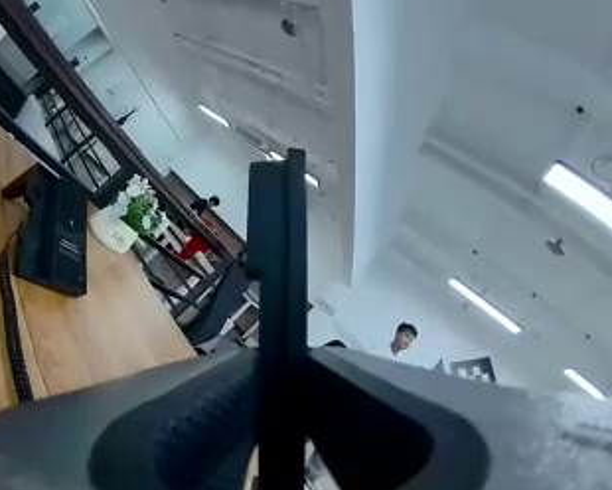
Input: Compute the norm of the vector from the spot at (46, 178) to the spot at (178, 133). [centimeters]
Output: approximately 594.3 centimeters
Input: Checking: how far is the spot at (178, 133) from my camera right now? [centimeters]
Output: approximately 545.4 centimeters
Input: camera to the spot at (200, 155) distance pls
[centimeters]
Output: approximately 533.5 centimeters
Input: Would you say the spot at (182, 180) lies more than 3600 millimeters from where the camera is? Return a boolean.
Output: true
